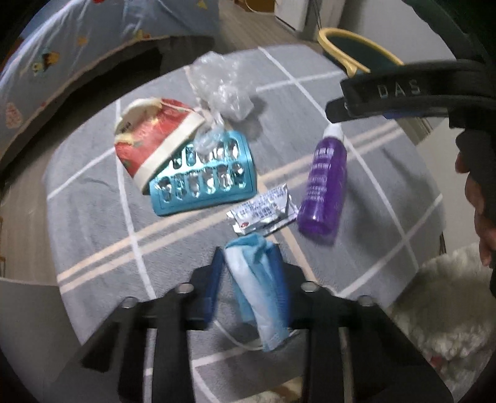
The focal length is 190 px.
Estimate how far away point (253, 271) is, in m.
0.112
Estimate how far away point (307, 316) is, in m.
0.063
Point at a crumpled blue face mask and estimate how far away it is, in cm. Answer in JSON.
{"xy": [263, 285], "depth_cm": 10.9}
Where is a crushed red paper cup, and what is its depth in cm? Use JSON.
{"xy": [152, 139], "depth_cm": 16.2}
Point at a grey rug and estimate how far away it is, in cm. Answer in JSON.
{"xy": [93, 236], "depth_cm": 15.1}
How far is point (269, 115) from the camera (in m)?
0.198
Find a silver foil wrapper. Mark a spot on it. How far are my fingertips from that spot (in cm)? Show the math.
Where the fingertips would meet: pixel (247, 254), depth ≈ 13.1 cm
Silver foil wrapper: pixel (263, 214), depth ≈ 15.4 cm
Ahead = object depth − fingertip depth = 15.4 − 13.1 = 2.3 cm
Right of the fingertips ≈ 1.3 cm
Down from the fingertips ≈ -2.7 cm
Straight-line distance = √(ahead² + right² + down²) = √(2.3² + 1.3² + (-2.7)²) = 3.8 cm
